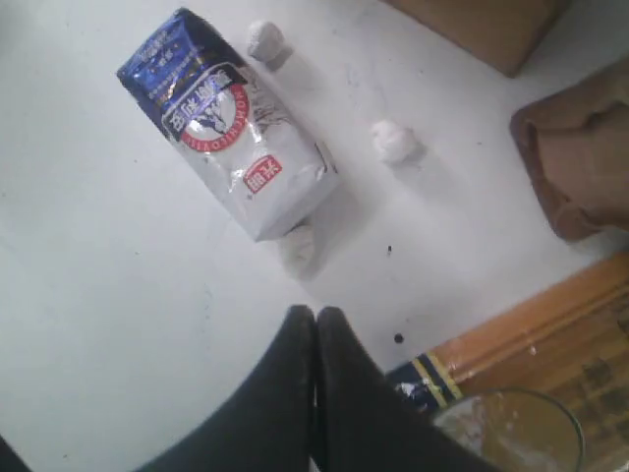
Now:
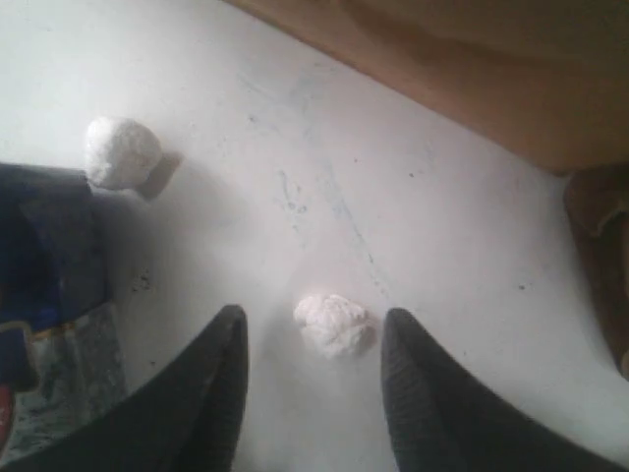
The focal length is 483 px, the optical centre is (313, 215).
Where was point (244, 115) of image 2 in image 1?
[330, 30]
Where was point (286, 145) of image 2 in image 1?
[351, 48]
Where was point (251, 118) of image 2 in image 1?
[334, 32]
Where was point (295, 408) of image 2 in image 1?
[335, 197]
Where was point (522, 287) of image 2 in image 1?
[479, 142]
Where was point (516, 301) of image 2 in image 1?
[474, 150]
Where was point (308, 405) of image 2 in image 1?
[342, 196]
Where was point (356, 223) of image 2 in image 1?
[385, 96]
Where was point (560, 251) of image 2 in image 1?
[505, 123]
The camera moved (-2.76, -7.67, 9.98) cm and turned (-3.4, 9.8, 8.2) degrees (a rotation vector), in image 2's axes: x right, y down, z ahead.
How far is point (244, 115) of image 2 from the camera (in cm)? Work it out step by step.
In image 1: (330, 30)
Lens distortion: small
Without the rotation = (330, 30) rotated by (3.4, -9.8, -8.2) degrees = (217, -1)
Parallax in y = -1 − 115 = -116 px
Pixels from centre = -1 − 215 = -216 px
Depth = (focal length × move down − pixels from centre × move ahead) / parallax = (483 × (-7.67) − (-216) × 9.98) / (-116) = (-3704.61 − (-2155.68)) / (-116) = -1548.93 / (-116) = 13.4 cm
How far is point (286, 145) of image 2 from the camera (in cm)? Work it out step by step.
In image 1: (351, 48)
Lens distortion: small
Without the rotation = (351, 48) rotated by (3.4, -9.8, -8.2) degrees = (241, 16)
Parallax in y = 16 − 145 = -129 px
Pixels from centre = 16 − 215 = -199 px
Depth = (focal length × move down − pixels from centre × move ahead) / parallax = (483 × (-7.67) − (-199) × 9.98) / (-129) = (-3704.61 − (-1986.02)) / (-129) = -1718.59 / (-129) = 13.3 cm
